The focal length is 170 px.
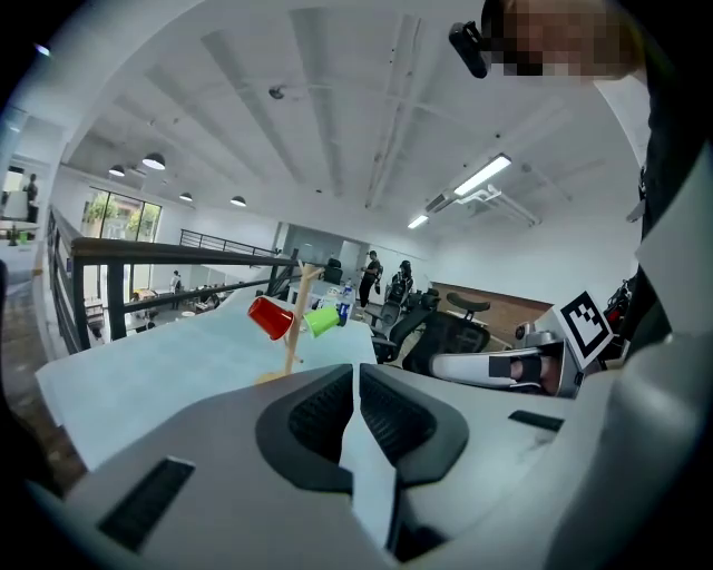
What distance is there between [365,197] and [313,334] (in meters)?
6.209

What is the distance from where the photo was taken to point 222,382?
0.327 metres

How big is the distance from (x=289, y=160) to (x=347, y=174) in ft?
6.083

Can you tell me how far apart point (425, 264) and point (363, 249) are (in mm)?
2466

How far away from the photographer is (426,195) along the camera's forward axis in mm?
4207

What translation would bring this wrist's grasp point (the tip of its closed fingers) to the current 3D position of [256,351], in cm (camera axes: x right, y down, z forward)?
(-34.9, 19.3, 40.7)

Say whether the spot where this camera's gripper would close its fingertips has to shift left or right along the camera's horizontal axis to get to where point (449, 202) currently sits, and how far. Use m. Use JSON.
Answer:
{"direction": "right", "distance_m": 1.913}

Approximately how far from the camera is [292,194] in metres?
5.841

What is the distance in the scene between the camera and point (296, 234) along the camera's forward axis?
6.240 meters

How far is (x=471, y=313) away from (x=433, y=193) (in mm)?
3988

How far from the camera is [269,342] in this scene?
60.3cm

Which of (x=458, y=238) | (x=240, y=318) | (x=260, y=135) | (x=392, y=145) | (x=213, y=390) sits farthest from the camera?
(x=458, y=238)

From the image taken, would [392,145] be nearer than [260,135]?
Yes

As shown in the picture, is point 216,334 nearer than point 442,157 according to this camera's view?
Yes

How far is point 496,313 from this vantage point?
9.756ft

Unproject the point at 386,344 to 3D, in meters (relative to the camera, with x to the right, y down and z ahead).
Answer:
(0.253, 0.515, 1.299)

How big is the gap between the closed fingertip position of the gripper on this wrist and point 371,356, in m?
0.684

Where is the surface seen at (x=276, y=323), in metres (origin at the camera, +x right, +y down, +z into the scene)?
(-0.156, 0.086, 0.317)

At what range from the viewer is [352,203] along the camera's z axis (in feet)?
19.809

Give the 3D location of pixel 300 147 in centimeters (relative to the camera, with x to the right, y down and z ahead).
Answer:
(-142.6, -351.4, 364.2)

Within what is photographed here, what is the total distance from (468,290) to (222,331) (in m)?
5.023

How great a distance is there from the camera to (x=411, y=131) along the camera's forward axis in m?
2.294

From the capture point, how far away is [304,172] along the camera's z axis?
4874 mm

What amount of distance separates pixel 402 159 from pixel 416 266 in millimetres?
4028

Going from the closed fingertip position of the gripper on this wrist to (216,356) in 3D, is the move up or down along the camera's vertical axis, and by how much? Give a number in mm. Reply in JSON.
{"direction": "down", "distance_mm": 180}

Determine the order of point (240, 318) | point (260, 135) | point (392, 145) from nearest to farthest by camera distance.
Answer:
point (240, 318), point (392, 145), point (260, 135)
